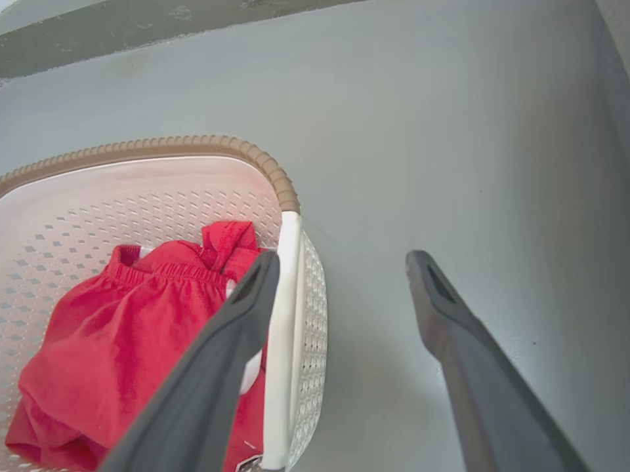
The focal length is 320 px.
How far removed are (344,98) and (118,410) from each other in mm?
325

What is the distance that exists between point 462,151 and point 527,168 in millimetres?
56

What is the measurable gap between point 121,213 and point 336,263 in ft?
0.596

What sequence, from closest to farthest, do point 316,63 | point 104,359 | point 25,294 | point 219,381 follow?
point 219,381
point 104,359
point 25,294
point 316,63

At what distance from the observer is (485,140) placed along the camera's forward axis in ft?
0.930

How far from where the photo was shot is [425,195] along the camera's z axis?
28.3 cm

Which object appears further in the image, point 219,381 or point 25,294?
point 25,294

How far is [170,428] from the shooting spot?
0.208ft

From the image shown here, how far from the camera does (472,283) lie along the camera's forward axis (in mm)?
251

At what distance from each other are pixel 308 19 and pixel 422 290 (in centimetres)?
40.6

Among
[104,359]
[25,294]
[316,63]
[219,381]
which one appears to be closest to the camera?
[219,381]

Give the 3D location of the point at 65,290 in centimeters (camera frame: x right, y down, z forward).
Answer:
(-22.1, 4.9, 29.1)

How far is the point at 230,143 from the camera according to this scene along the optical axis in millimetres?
192

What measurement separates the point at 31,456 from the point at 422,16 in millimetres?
532

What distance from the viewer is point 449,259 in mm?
261

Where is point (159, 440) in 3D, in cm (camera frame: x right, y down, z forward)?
(-2.9, 3.8, 6.0)

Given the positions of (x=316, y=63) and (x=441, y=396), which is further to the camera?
(x=316, y=63)

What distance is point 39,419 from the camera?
21.6 centimetres

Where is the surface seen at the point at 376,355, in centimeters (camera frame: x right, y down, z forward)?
(5.0, 9.5, 25.3)

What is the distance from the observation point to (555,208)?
0.819 ft

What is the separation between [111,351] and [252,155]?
152mm

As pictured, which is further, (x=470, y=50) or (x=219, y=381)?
(x=470, y=50)

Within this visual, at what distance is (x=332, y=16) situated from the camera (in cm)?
37.5
